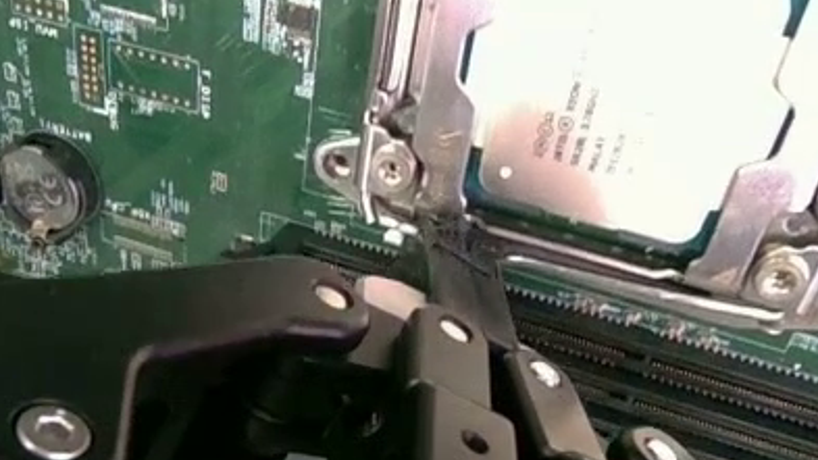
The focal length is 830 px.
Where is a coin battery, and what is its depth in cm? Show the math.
Position in the image: (46, 184)
Endpoints: (21, 141), (74, 230)
Size in pixels = √((74 - 21)² + (230 - 141)²) = 104 px
Actual size ≈ 2.2 cm
Distance = focal length · actual size / size in pixels = 830 · 2.2 / 104 = 17.6 cm
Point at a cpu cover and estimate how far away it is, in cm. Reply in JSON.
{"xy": [806, 171], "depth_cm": 12.8}
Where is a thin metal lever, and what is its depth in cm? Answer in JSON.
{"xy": [392, 36], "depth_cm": 13.7}
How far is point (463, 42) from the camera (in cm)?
13.3
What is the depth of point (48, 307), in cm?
8.7
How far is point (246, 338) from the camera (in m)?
0.10
